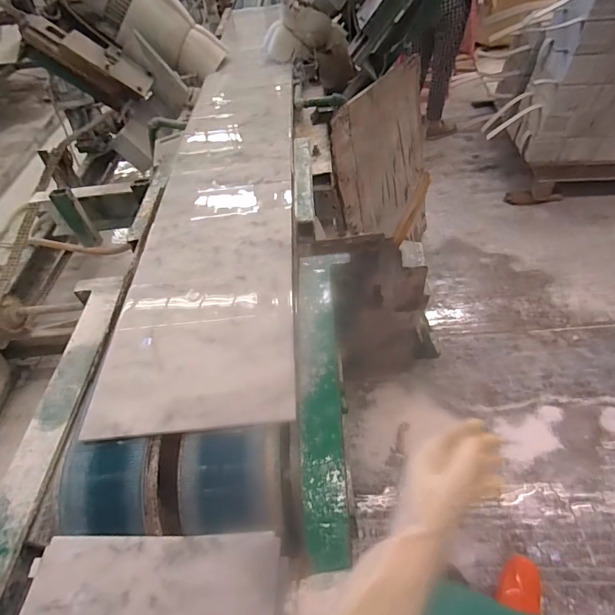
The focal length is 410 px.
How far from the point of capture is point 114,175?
2.25 metres

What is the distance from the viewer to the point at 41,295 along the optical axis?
1658 mm

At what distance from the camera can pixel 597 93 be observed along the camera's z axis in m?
1.48

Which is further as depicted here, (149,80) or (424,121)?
(424,121)

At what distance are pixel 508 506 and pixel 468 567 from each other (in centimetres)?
19.7

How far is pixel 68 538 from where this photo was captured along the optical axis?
541 mm

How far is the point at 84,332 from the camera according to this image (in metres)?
0.77

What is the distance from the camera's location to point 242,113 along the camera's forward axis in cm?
117.5

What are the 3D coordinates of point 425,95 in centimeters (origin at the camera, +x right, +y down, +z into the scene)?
(64.8, -115.6, 224.8)

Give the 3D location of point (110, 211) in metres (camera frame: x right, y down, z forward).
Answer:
(-0.660, -0.319, 1.424)

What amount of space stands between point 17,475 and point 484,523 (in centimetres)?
105.0

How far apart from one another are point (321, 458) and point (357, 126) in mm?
1042

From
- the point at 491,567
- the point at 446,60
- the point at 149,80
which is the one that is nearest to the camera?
the point at 491,567

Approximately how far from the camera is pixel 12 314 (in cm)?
141.9

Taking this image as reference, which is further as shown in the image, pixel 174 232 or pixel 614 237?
pixel 614 237

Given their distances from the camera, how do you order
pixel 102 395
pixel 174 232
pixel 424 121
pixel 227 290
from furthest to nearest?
pixel 424 121 → pixel 174 232 → pixel 227 290 → pixel 102 395

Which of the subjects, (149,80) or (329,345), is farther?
(149,80)

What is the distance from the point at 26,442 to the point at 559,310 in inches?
63.78

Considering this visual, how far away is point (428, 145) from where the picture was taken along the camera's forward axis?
233.5 centimetres

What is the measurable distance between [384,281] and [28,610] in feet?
3.00

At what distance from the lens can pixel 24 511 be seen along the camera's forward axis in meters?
0.56

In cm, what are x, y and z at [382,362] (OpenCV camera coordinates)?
(24.8, 18.2, 132.6)

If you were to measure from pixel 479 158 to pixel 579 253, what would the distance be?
0.81 meters
